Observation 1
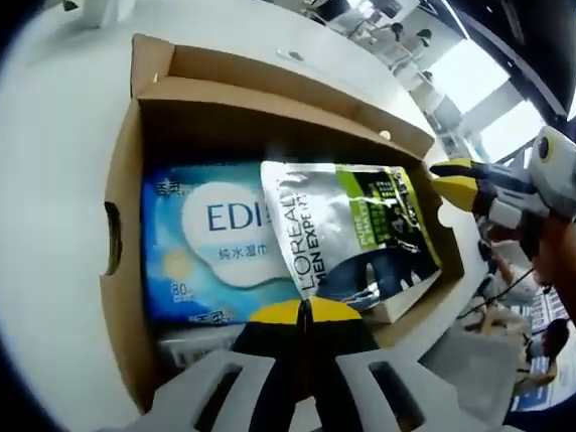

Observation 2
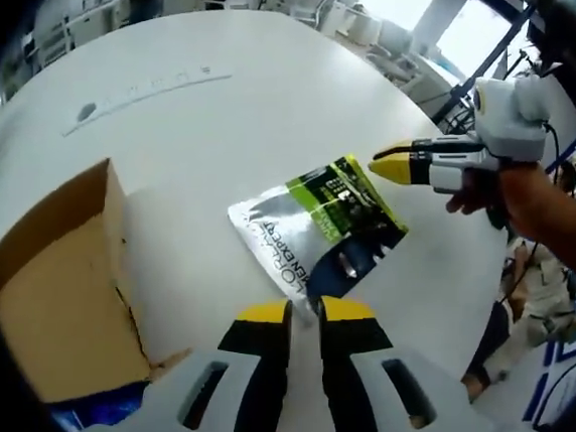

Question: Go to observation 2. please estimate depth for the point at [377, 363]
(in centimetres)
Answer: Depth: 5.0 cm.

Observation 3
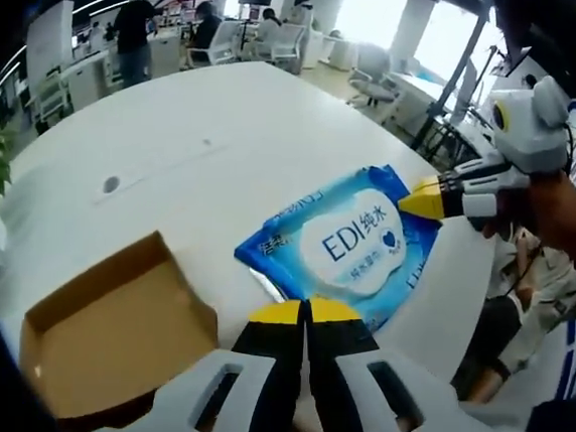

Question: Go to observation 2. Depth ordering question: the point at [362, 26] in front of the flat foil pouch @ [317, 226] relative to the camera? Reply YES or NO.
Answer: NO

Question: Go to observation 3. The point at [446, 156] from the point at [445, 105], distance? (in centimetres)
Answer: Just about 136.3 cm.

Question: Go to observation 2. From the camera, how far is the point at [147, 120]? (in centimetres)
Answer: The depth is 20.3 cm.

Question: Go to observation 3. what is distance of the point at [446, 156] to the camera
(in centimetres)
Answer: It's roughly 159.0 cm from the lens.

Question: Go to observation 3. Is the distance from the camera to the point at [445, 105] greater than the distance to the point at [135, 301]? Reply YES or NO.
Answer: YES

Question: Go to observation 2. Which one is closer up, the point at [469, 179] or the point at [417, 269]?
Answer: The point at [469, 179] is closest.

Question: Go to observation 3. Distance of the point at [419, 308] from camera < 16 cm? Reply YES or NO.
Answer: NO

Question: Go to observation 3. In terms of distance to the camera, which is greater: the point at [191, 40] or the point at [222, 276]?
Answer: The point at [191, 40] is deeper.

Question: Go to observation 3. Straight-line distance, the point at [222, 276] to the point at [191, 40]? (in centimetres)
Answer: approx 262.9 cm

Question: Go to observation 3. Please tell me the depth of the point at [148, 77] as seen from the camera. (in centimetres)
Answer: Around 180.4 cm.

